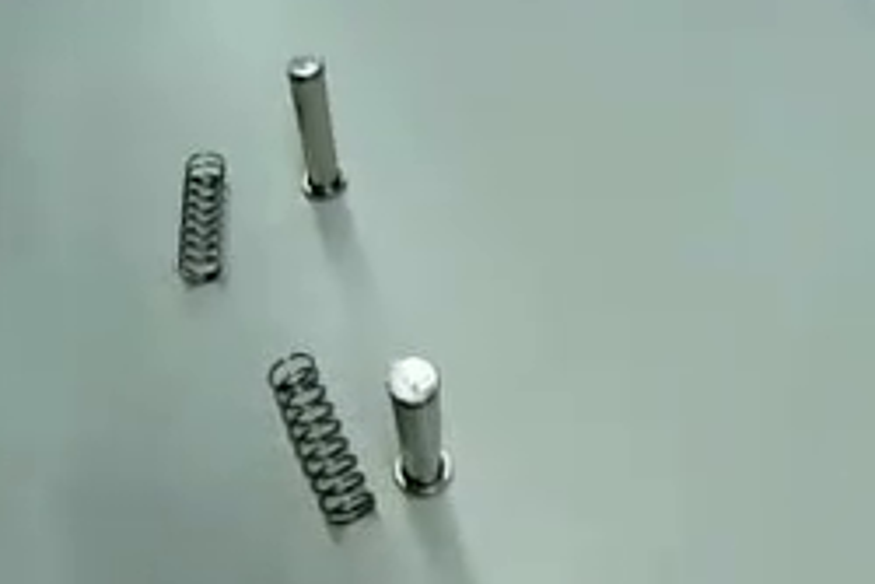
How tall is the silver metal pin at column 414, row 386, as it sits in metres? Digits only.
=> 0.058
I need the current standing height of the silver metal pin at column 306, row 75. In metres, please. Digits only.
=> 0.057
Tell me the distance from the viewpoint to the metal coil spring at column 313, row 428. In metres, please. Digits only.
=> 0.214
